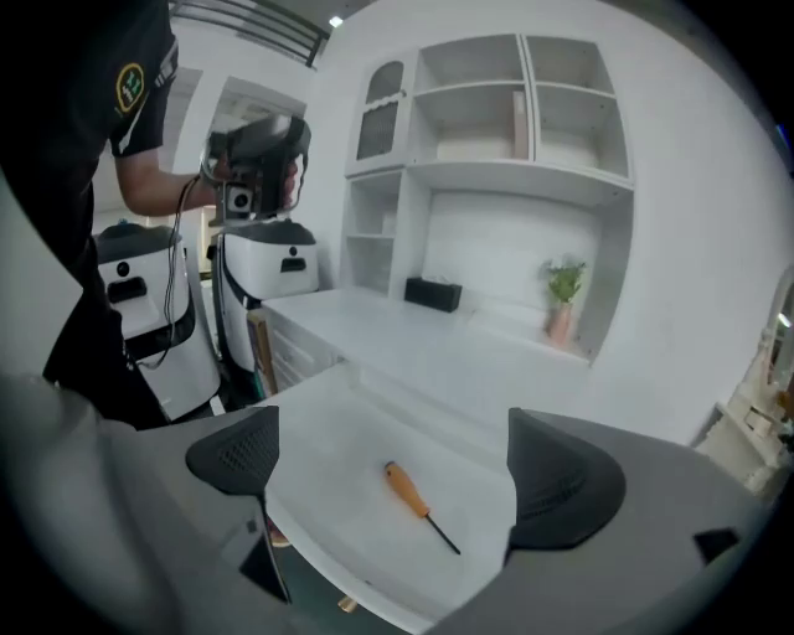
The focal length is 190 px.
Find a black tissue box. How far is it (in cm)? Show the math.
Pixel: (439, 297)
Opposite edges: (406, 290), (459, 299)
Apparent size = sqrt((459 - 406)^2 + (299 - 290)^2) = 54 px
Physical size ≈ 22.0 cm
Distance from the camera = focal length * physical size / apparent size = 190 * 22.0 / 54 = 77.4 cm
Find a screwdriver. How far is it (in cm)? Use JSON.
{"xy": [398, 479], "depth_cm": 23.6}
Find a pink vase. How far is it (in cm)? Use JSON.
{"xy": [561, 323], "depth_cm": 52.8}
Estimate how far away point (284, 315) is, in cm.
49.9
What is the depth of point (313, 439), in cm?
29.3
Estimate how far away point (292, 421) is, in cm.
30.5
